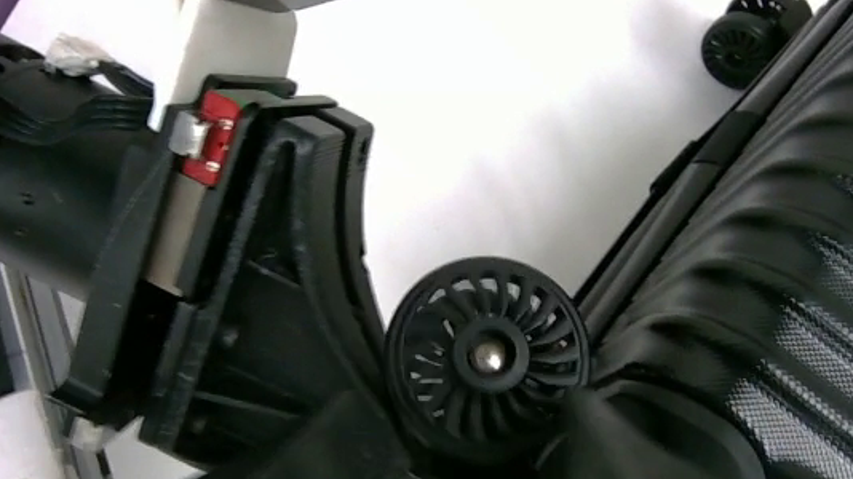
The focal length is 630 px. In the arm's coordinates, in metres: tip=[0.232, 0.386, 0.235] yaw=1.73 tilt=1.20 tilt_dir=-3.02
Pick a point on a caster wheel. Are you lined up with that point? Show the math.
Caster wheel: at (487, 342)
Where the gripper would land, going straight down: (457, 409)
Offset right in the image ≈ 0.007 m
Offset up in the image ≈ 0.017 m
Image right, in the arm's axes = (cos(yaw), sin(yaw)) = (cos(1.73), sin(1.73)) = (-0.159, 0.987)
Image up, in the arm's axes = (-sin(yaw), cos(yaw)) = (-0.987, -0.159)
Move = offset right · image right + offset up · image up = 0.007 · (-0.159, 0.987) + 0.017 · (-0.987, -0.159) = (-0.018, 0.004) m
Target = tip + move = (0.232, 0.386) + (-0.018, 0.004) = (0.214, 0.390) m
Length of the move = √((-0.018)² + 0.004²) = 0.018 m
Lined up (within 0.02 m)? 0.018 < 0.02, so yes
